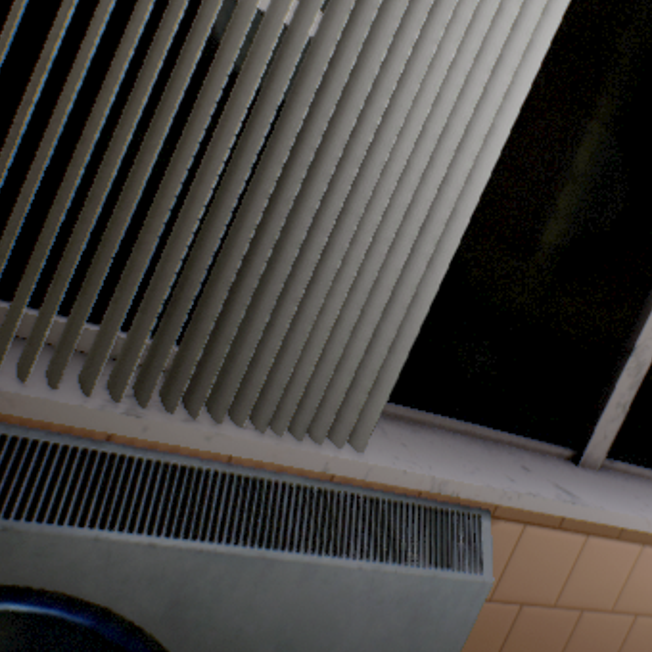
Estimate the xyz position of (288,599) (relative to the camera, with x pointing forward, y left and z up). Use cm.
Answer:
(146, 6, -57)

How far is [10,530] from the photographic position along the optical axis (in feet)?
4.05

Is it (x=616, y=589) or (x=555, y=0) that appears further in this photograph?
(x=616, y=589)

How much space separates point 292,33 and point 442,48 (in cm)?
29

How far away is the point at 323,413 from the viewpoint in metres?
1.33

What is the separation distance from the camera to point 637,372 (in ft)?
6.16

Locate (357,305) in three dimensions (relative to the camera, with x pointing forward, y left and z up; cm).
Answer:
(124, -7, 5)

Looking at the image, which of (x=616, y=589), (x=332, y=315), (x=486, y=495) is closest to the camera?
(x=332, y=315)

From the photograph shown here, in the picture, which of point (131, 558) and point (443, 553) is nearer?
point (131, 558)

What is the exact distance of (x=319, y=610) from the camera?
58.8 inches

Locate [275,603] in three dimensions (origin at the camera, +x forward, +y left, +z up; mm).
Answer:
(1451, 91, -569)

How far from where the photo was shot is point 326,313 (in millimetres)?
1243

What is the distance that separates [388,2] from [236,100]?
335mm

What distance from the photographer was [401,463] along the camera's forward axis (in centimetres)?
149

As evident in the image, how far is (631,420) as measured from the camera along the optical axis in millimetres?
2005

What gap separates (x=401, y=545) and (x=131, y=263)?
91 centimetres

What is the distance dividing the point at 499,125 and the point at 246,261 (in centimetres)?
57

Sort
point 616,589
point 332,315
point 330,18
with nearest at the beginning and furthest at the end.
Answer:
point 330,18 → point 332,315 → point 616,589

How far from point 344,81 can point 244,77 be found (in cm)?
17

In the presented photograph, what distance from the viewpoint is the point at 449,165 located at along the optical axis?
1.21 m

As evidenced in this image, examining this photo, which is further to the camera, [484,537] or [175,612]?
[484,537]

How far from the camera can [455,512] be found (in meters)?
1.64

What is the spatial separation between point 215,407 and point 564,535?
3.85ft
